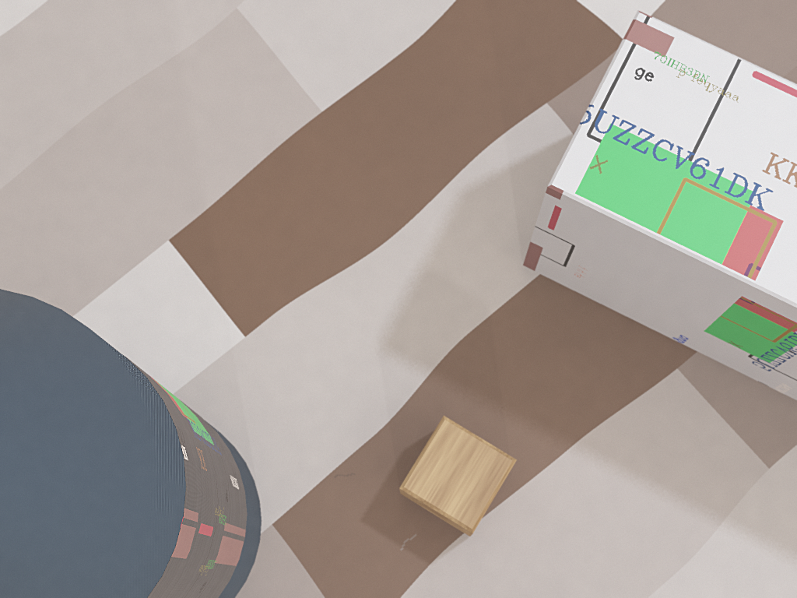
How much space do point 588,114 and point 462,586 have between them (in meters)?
0.160

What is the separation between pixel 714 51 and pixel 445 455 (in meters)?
0.144

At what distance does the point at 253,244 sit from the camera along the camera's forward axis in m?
0.473

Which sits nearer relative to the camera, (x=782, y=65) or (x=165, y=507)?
(x=165, y=507)

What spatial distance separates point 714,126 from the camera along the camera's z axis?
380 mm

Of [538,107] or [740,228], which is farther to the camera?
[538,107]

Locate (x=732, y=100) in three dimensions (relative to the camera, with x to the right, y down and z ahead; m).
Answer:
(0.091, -0.054, 0.382)

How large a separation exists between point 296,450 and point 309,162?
0.098 meters

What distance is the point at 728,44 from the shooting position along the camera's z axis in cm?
48.5

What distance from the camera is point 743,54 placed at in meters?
0.484

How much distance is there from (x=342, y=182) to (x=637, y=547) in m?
0.155

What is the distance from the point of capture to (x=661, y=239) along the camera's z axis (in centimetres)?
37.4

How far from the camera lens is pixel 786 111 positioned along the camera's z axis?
381 mm

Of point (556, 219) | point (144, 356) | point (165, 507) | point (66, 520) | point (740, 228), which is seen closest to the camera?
point (66, 520)

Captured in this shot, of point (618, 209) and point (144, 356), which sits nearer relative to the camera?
point (618, 209)

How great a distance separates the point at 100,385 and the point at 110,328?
207 millimetres

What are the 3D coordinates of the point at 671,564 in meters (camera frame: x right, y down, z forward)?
(0.087, 0.085, 0.449)

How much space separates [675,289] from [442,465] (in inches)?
3.50

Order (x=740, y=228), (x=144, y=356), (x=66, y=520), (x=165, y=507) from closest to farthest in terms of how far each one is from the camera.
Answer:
(x=66, y=520), (x=165, y=507), (x=740, y=228), (x=144, y=356)

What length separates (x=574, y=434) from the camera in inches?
18.04

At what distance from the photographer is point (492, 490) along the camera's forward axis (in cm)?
42.9

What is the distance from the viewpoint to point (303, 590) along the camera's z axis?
0.449 m

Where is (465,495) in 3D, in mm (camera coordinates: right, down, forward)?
(21, 60, 429)
